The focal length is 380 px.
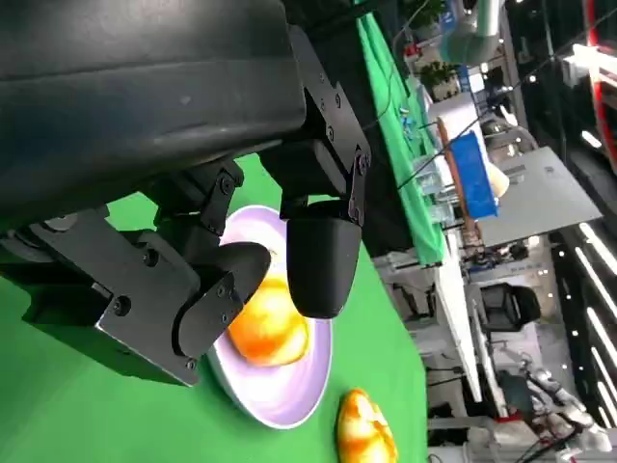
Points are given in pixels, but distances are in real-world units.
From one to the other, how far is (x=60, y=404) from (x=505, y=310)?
274.9 cm

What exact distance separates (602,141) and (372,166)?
4.74 m

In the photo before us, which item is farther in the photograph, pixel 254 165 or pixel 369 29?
pixel 369 29

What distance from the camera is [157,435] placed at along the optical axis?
224 mm

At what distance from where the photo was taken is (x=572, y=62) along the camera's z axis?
171.69 inches

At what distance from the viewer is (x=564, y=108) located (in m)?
4.65

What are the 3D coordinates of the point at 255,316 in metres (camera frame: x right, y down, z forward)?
(-0.044, 0.064, 0.290)

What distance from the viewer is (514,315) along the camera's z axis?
2.54m

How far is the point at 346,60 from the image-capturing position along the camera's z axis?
819 millimetres

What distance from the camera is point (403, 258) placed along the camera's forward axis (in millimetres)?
1050

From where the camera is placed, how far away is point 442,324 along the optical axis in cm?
117.5

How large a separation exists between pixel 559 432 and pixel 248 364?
2051mm

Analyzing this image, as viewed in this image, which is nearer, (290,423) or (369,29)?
(290,423)

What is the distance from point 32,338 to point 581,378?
531.4cm

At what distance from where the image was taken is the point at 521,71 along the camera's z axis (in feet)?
15.25

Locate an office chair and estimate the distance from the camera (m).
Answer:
[506, 309], 2.505 m

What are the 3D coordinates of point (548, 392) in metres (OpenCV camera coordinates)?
(1.135, 0.775, 1.819)

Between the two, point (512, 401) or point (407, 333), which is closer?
point (407, 333)
